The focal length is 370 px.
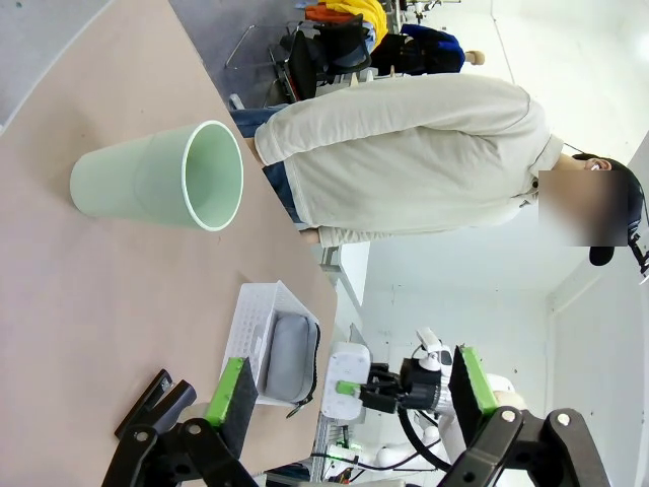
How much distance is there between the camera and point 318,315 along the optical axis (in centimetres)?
113.5

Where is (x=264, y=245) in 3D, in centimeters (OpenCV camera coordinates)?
(-13.7, -3.2, 73.2)

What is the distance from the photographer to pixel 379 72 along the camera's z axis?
2925 millimetres

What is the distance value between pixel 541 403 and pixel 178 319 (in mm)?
3860

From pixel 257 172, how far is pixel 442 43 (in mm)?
2699

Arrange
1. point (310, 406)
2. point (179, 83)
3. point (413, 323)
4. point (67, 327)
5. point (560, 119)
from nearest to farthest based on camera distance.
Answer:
point (67, 327) < point (179, 83) < point (310, 406) < point (560, 119) < point (413, 323)

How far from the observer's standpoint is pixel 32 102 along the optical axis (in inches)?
8.90

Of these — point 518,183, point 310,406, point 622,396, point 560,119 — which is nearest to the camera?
point 518,183

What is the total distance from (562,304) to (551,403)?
3.358ft

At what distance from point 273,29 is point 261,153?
7.374ft

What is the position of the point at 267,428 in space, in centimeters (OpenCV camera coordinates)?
(-15.1, 39.1, 78.6)

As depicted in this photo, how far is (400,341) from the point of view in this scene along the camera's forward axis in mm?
3840

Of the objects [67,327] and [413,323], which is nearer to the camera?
[67,327]

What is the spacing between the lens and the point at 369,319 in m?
4.014

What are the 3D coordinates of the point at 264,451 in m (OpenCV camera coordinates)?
(-0.159, 0.449, 0.773)

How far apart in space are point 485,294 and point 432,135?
11.218ft

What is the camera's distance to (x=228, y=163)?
1.042 ft

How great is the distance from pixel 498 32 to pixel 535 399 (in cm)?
400.6

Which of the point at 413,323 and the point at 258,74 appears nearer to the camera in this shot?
the point at 258,74

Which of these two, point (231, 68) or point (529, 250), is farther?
point (529, 250)

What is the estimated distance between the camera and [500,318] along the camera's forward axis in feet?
11.893

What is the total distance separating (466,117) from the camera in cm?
66.2

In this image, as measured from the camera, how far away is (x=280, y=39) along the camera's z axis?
2432 millimetres
